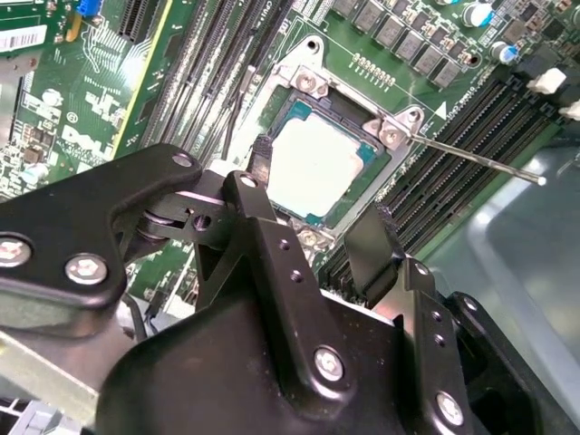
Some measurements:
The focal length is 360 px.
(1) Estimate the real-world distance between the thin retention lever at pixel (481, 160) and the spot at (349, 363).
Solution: around 9.6 cm
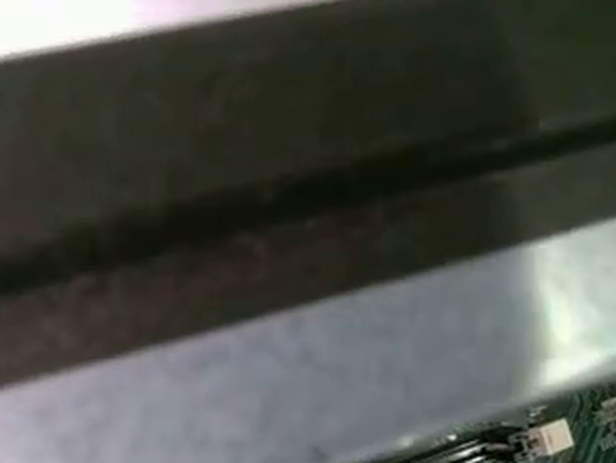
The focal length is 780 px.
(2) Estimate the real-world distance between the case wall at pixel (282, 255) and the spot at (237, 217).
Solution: around 0.2 cm
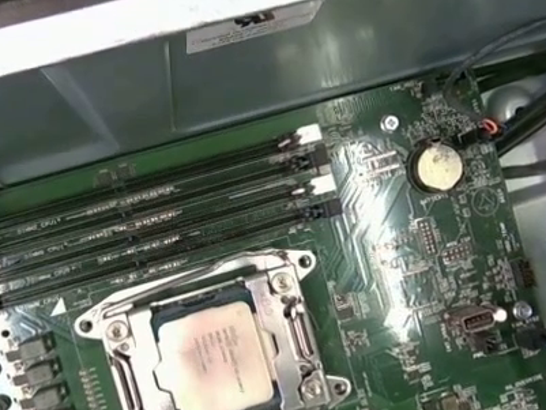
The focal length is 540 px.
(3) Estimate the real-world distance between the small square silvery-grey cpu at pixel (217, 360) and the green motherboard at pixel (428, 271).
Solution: around 9.8 cm
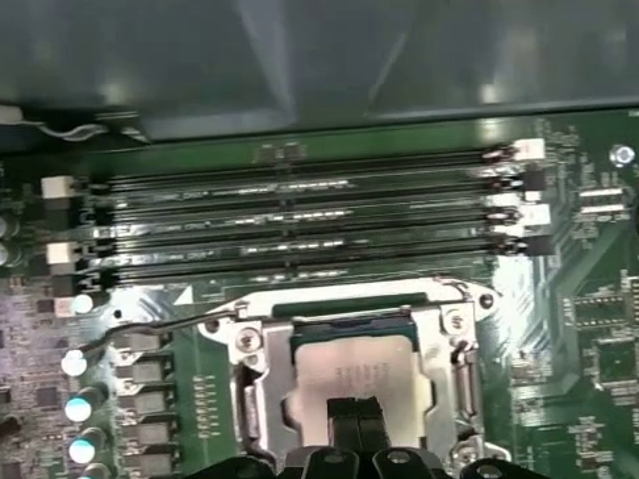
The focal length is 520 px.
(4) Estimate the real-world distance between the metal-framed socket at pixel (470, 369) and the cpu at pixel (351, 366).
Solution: around 4.0 cm
